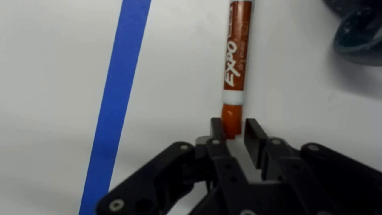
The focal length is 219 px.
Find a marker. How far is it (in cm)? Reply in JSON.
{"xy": [237, 59], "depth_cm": 16.3}
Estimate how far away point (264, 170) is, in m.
0.13
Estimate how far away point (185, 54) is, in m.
0.18
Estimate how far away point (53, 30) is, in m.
0.19
